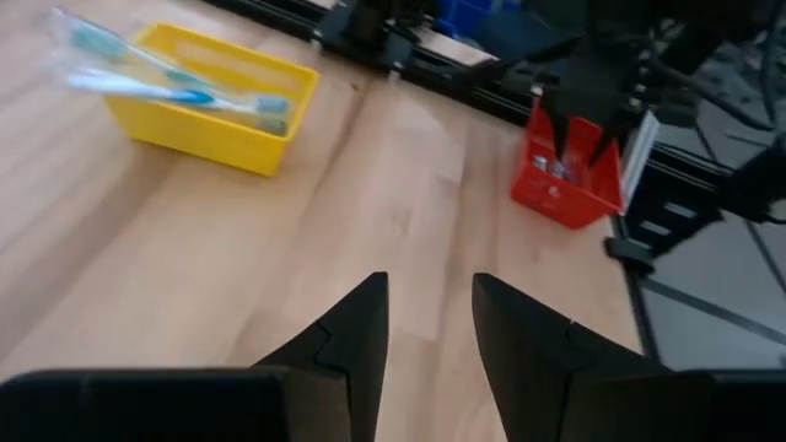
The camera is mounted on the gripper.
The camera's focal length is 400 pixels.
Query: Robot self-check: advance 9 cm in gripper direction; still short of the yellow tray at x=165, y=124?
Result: Yes.
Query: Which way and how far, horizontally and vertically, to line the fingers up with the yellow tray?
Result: Left: 19.4 cm / up: 2.3 cm.
